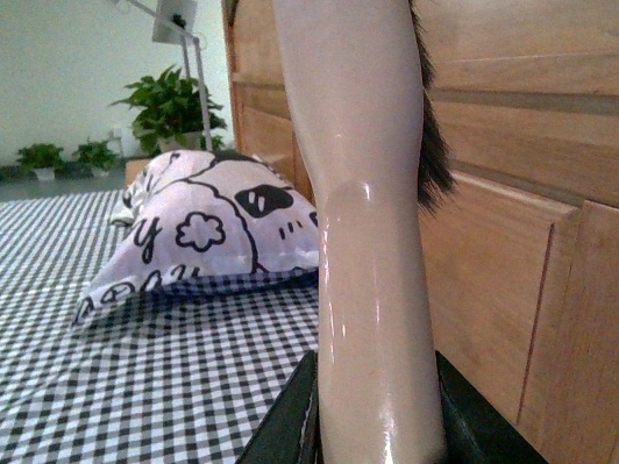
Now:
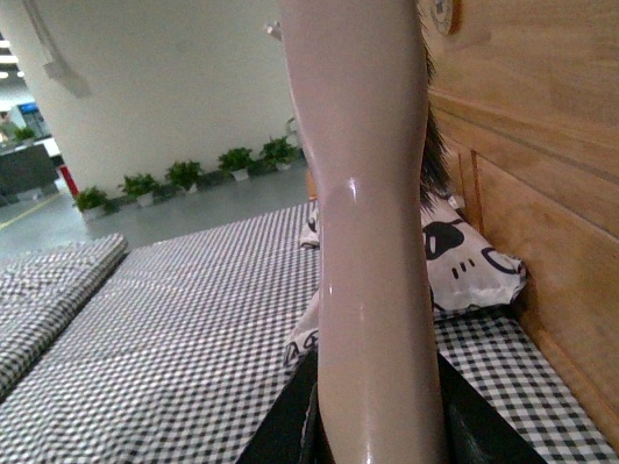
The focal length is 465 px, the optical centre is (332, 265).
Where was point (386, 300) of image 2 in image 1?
moved
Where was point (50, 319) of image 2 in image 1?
out of view
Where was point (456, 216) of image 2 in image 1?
[286, 183]
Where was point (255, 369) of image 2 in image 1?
[31, 332]
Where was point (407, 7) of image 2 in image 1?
moved
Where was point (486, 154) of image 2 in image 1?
hidden
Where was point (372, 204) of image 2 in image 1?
moved
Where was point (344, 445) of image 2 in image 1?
moved
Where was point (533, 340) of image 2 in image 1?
hidden
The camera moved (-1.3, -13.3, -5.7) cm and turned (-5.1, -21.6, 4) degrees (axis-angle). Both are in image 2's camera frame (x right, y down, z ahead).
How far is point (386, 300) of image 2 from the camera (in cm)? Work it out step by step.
In image 1: it moved, so can't triangulate
Depth by eye ≈ 9.0 cm
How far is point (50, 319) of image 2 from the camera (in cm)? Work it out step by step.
In image 1: out of view, so can't triangulate
Depth by eye ≈ 114.0 cm
